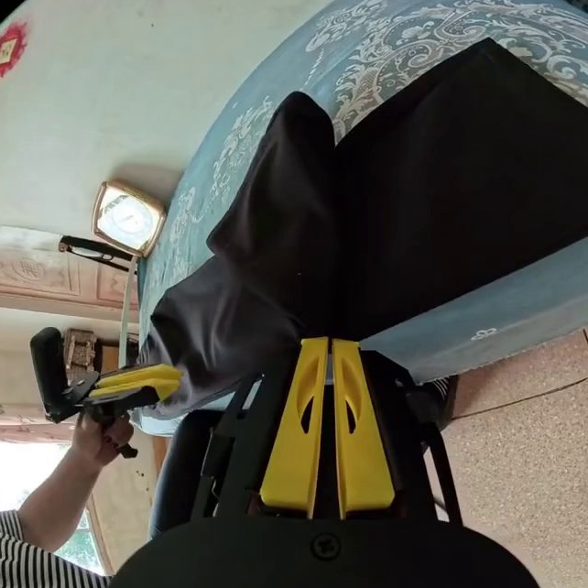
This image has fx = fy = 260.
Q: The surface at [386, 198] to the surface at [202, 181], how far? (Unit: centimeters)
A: 67.3 cm
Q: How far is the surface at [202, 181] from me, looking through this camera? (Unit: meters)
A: 0.713 m
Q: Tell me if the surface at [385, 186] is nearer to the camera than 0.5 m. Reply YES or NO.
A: YES
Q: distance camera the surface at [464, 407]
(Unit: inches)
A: 23.6 in
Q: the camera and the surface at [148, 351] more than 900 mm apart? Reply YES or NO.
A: NO
